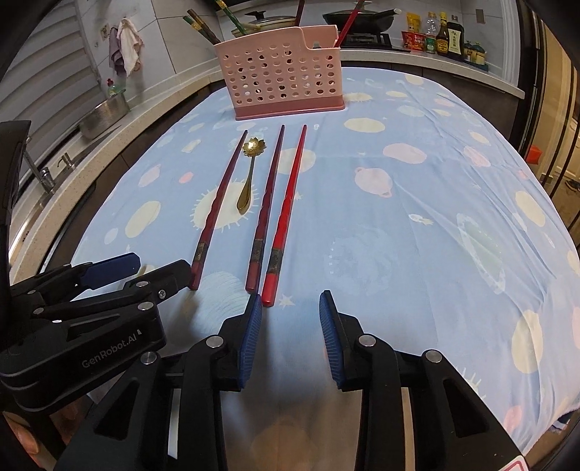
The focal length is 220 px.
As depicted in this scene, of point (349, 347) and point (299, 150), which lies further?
point (299, 150)

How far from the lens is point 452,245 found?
0.439 feet

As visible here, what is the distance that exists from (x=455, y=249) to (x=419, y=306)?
0.185 ft

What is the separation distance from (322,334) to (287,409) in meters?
0.047

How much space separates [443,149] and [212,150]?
0.297m

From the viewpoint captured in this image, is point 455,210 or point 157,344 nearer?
point 157,344

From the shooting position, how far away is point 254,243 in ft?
0.534

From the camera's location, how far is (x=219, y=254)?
0.165 metres

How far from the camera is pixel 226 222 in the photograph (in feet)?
0.606

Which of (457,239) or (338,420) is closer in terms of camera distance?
(338,420)

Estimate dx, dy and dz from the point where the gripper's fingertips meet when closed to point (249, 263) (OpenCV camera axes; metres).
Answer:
(-0.029, -0.023, 0.023)

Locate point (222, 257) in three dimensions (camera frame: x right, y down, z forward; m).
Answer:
(-0.052, 0.010, 0.163)

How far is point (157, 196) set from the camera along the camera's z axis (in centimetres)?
23.6

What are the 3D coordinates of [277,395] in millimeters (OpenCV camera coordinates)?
(-7, 81, 100)

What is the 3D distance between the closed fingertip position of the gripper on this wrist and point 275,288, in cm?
1.7

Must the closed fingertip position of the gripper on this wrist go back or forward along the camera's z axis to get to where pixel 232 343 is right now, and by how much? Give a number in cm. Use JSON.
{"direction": "back", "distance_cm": 4.9}

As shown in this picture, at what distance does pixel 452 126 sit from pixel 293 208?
293mm

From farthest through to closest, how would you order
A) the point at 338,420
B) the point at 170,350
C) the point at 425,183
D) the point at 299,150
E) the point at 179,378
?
the point at 299,150, the point at 425,183, the point at 170,350, the point at 338,420, the point at 179,378

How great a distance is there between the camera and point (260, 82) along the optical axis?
0.276 metres

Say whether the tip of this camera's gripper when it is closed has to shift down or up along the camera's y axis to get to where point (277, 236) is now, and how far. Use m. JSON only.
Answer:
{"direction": "up", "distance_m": 0.042}

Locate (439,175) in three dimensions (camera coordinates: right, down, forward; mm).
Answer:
(145, -67, 179)

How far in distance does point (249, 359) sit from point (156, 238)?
0.166 metres

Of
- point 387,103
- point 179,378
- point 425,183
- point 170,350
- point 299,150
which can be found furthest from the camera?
point 387,103

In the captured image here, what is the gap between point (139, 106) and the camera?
2.053 feet

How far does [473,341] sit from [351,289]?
8.9cm

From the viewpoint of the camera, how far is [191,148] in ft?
0.972

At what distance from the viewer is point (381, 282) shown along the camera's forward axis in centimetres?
13.0
